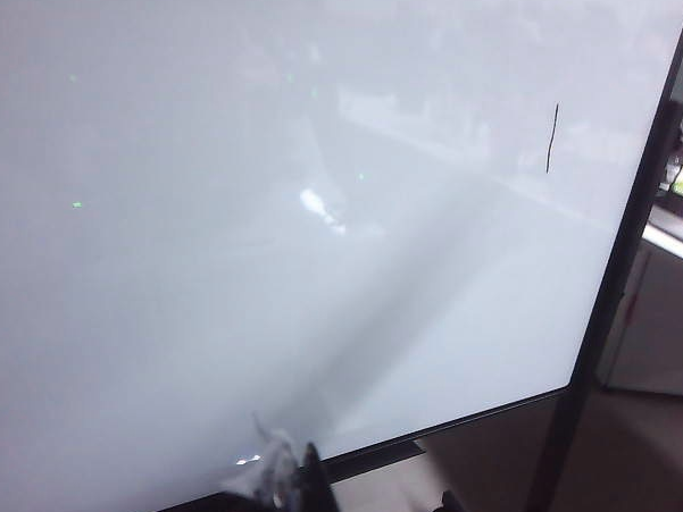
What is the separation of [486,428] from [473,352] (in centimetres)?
114.1

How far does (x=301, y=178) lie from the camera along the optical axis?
1.703ft

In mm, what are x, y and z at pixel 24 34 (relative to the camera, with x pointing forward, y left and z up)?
(385, 235, 164)

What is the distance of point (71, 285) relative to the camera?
1.562 ft

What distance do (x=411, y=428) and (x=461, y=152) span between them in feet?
1.359

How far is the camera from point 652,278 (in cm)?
169.0

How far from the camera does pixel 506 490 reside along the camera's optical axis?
1529mm

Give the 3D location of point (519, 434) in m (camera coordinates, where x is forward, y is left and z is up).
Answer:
(1.734, -0.599, -0.600)

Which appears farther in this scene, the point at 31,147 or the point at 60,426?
the point at 60,426

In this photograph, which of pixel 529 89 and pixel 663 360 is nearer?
pixel 529 89

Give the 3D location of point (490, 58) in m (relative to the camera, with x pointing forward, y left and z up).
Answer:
(0.546, -0.157, 0.209)

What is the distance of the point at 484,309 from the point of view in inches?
28.14

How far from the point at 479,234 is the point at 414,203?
0.114 m

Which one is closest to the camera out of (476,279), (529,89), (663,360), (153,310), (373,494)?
(153,310)

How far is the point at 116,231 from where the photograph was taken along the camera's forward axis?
47.2 cm

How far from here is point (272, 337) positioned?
0.589 m

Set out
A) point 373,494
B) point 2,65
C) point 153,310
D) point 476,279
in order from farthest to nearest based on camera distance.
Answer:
point 373,494
point 476,279
point 153,310
point 2,65

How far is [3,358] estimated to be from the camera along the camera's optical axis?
0.480 meters

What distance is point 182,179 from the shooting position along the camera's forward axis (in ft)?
1.562

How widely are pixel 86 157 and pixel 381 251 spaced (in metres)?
0.316

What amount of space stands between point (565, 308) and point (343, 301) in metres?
0.387

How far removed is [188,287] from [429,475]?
1.291 m

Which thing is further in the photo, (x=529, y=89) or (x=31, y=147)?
(x=529, y=89)
